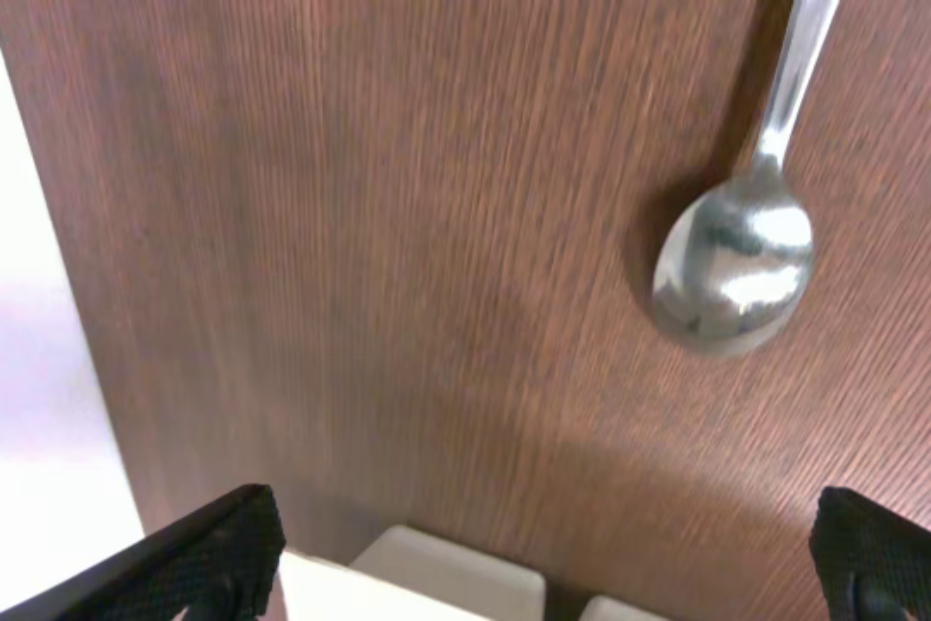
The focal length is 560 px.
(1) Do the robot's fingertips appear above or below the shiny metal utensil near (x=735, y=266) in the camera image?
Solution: In the camera image, the robot's fingertips are below the shiny metal utensil near (x=735, y=266).
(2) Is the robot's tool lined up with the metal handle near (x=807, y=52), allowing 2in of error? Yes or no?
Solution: No.
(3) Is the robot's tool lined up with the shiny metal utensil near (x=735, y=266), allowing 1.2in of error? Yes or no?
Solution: No.
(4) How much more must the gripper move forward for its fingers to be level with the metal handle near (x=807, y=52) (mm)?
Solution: Looks like 76mm.
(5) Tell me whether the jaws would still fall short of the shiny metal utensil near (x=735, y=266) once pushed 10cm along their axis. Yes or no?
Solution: No.
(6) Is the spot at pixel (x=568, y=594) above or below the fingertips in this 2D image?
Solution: In the 2D image, the spot at pixel (x=568, y=594) is below the fingertips.
